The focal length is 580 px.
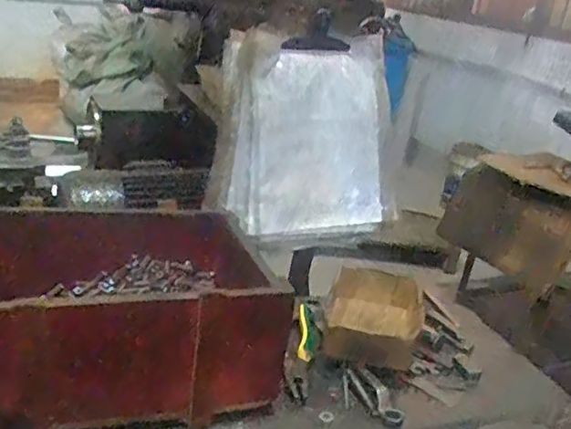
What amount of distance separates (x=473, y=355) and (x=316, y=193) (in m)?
0.333

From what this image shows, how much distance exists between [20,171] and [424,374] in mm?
828

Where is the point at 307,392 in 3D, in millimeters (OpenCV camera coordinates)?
(28, 222, 720)

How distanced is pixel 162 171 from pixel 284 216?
22.7 centimetres

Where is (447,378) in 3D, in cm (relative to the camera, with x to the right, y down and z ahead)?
(22.1, 22.3, 78.9)

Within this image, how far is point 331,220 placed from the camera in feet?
3.094

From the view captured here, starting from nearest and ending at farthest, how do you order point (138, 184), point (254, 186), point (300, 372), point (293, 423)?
point (293, 423) → point (300, 372) → point (254, 186) → point (138, 184)

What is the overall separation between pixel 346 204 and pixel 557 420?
0.428m

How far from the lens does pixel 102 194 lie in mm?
906

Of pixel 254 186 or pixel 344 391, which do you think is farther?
pixel 254 186

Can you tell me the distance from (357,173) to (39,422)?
0.572 m

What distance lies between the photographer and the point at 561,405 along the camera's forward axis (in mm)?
761

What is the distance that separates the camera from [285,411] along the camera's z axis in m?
0.684

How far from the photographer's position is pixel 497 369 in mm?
806

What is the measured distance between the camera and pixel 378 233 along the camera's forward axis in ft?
3.296

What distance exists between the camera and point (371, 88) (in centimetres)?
93.8

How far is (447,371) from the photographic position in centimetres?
80.3

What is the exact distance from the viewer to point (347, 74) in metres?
0.917

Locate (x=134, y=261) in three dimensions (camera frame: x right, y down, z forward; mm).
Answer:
(-206, 64, 788)

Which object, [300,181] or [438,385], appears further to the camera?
[300,181]

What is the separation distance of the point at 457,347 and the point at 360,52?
48.6cm

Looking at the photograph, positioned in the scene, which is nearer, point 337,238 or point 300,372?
point 300,372

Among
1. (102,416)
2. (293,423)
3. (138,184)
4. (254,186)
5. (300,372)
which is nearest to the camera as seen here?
(102,416)
